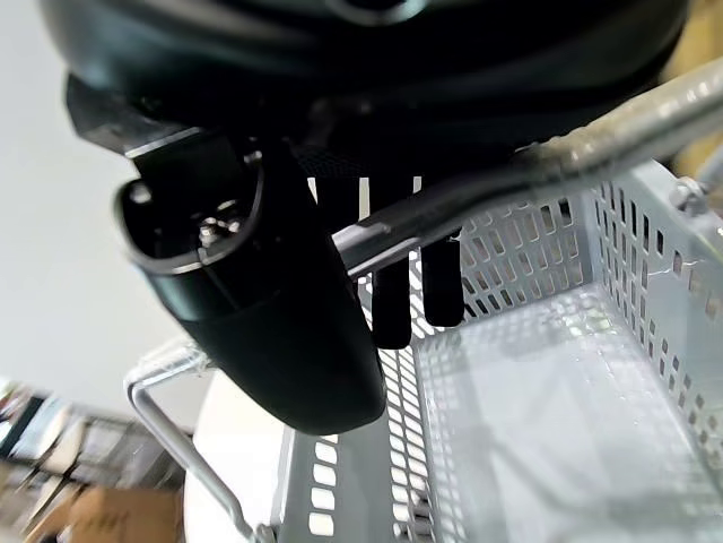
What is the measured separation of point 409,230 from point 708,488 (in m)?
0.341

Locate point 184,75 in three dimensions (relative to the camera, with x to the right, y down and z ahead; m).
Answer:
(-0.022, -0.026, 0.043)

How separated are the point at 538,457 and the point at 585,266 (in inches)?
7.40

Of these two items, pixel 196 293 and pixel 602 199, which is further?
pixel 602 199

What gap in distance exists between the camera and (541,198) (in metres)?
0.101

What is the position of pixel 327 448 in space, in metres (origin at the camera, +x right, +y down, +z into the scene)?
(-0.026, 0.124, 0.255)

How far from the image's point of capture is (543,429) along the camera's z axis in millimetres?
300

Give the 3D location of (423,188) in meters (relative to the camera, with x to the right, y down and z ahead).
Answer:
(0.017, -0.025, 0.093)

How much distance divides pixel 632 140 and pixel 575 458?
27.5cm

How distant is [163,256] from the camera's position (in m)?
0.052

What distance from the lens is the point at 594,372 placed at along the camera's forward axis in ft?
1.004

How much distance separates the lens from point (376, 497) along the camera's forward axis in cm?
26.4

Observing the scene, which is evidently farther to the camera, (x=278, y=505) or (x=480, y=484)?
(x=480, y=484)

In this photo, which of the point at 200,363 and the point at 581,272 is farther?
the point at 581,272

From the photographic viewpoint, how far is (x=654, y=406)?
29.0 cm

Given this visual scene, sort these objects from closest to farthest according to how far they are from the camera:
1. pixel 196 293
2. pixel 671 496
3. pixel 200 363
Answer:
pixel 196 293 < pixel 200 363 < pixel 671 496

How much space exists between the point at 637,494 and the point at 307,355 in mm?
309

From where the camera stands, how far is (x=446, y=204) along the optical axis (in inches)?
3.41

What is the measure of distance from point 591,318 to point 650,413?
0.294ft

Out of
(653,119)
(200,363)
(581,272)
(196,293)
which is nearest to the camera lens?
(196,293)

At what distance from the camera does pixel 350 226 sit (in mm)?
100

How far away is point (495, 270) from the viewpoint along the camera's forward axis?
346 mm

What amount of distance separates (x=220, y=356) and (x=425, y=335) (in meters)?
0.373
